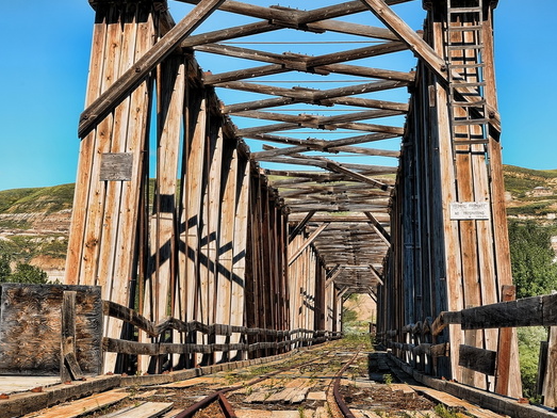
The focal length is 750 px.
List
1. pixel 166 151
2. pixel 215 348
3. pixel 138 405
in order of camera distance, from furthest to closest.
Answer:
pixel 215 348
pixel 166 151
pixel 138 405

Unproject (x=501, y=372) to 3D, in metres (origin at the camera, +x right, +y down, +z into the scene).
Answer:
(1.83, 1.34, 6.12)

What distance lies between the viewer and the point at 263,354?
64.5 ft

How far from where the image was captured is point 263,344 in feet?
60.5

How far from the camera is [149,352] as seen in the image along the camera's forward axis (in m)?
8.32

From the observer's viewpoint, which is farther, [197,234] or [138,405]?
[197,234]

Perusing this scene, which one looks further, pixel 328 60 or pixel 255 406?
pixel 328 60

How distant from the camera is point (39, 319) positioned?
6.08 m

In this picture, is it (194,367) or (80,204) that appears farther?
(194,367)

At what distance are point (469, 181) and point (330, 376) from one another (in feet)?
10.9

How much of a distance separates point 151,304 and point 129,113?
2.54m

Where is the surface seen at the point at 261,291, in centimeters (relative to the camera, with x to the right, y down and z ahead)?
(-44, 212, 1916)

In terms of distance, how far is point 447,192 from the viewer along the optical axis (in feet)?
30.0

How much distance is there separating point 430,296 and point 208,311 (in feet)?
14.2

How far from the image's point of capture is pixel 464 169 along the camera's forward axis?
30.2 ft

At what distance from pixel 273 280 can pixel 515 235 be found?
95.4 ft

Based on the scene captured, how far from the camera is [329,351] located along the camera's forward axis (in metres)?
25.0

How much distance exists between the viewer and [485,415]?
5.11 metres

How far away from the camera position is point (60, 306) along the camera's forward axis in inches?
239

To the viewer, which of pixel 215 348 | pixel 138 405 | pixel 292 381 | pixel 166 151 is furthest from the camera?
pixel 215 348

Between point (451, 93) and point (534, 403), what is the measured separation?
5.21 m

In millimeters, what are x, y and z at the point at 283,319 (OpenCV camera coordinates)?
(167, 3439, 23296)

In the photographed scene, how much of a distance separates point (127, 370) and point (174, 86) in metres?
4.35
